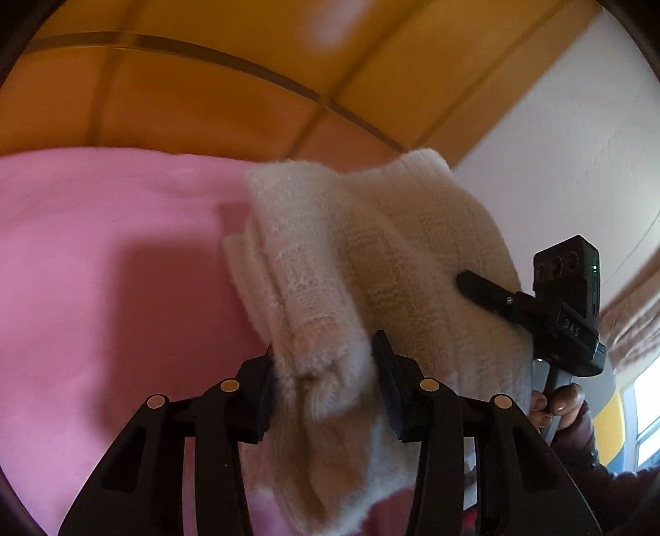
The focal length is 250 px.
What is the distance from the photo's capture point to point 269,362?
95 mm

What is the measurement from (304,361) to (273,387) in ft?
0.05

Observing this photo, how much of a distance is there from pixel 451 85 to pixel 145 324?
0.76 meters

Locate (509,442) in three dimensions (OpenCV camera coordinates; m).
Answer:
(0.051, 0.047, 0.047)

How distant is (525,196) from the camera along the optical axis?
2.571 ft

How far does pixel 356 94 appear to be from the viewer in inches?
16.17

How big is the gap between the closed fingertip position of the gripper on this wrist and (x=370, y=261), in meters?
0.05

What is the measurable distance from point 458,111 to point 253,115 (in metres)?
0.60

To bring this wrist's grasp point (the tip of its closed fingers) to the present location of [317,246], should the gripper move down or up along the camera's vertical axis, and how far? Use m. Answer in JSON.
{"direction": "up", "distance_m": 0.049}

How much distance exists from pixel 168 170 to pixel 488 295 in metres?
0.36

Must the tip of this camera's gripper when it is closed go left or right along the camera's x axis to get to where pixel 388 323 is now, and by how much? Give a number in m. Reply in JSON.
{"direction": "right", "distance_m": 0.030}

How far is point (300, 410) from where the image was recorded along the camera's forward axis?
0.318 ft

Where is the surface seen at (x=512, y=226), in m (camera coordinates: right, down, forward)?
(0.761, -0.206, 0.851)

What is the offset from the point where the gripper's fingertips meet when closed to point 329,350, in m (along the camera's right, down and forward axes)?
(0.001, -0.007, -0.036)

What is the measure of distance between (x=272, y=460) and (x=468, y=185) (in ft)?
3.76

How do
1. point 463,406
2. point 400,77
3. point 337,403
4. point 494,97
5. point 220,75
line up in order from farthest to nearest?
point 494,97 > point 400,77 > point 220,75 > point 337,403 > point 463,406

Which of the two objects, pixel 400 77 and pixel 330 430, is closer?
pixel 330 430

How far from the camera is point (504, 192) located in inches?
32.97

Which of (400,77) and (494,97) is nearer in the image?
(400,77)

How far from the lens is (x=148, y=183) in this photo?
228 mm

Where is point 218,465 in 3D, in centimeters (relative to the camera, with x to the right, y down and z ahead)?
(-2.7, 4.6, 4.6)

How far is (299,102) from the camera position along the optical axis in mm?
380

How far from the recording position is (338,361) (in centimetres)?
9.5

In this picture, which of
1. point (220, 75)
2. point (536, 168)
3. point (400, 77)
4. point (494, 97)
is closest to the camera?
point (220, 75)

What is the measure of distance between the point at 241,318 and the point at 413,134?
26.31 inches

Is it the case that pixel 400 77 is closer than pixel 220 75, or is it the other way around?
pixel 220 75

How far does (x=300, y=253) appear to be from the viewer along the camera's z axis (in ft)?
0.39
